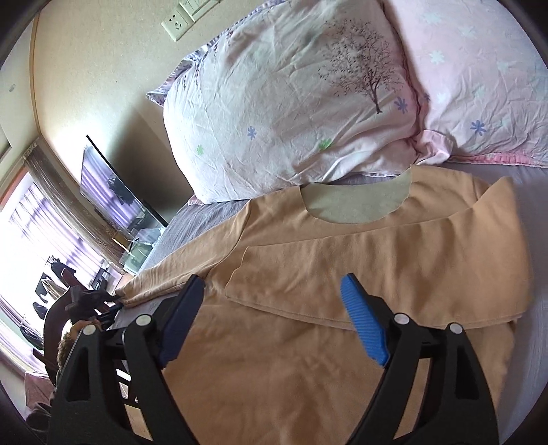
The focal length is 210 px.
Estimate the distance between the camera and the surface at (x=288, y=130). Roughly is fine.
around 298 mm
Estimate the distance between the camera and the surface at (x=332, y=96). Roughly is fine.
around 246 mm
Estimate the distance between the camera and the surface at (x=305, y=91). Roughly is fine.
around 252 mm
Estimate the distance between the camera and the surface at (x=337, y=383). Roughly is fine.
around 142 mm
